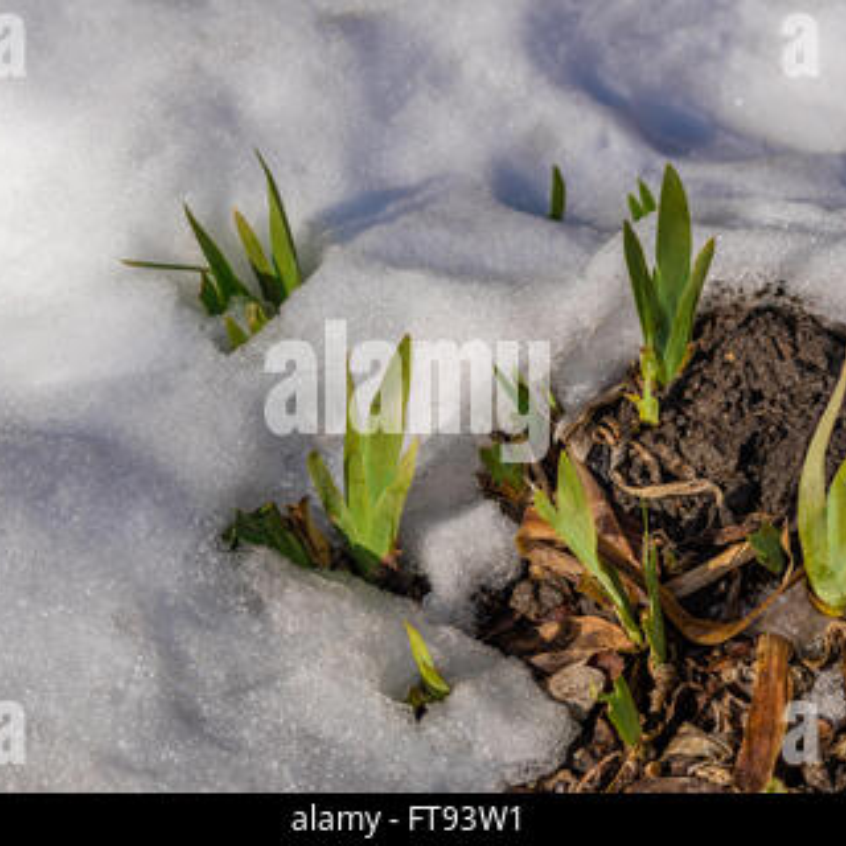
> Looking at this photo, what's the depth of the green leaf located at <818, 487>? Reply in plain English.
Estimated at 70.7 cm.
> How far is the dry brown leaf located at <765, 715> from the green leaf located at <818, 487>? Reply in plain English.
They're about 9.9 cm apart.
> camera to the dry brown leaf located at <765, 715> distance pls
Reply in plain English.
It's 72.5 cm away.
> Compute the depth of the spot at <239, 426> in camera coordinates. Reply in plain English.
I'd estimate 80.5 cm.
> Looking at this photo, what's the depth of the spot at <389, 482>? Reply in plain English.
Maybe 74.2 cm.
> Can you measure the spot at <389, 482> to the spot at <638, 606>? Reply in plain English.
Estimated: 12.3 cm.
